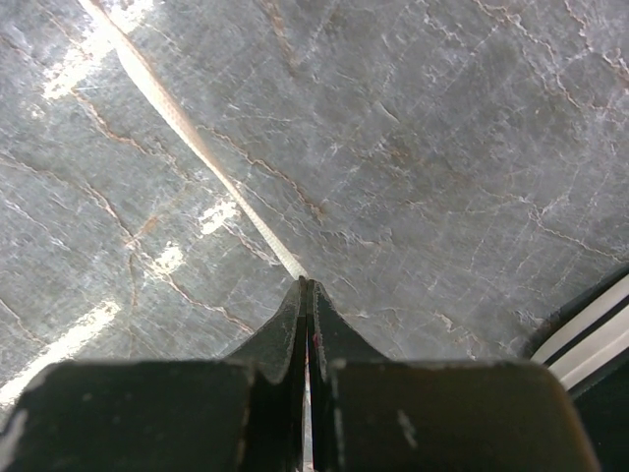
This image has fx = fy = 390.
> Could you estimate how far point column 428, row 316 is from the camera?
Roughly 192 millimeters.
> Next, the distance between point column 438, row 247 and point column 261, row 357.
Roughly 123 millimeters.
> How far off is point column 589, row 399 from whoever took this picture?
Roughly 169 millimeters.
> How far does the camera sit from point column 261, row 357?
Roughly 78 millimeters.
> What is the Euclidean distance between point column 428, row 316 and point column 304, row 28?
Roughly 142 millimeters.
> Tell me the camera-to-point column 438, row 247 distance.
Roughly 178 millimeters.
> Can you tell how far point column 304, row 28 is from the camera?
Roughly 141 millimeters.
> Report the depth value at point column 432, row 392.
Roughly 33 millimeters.
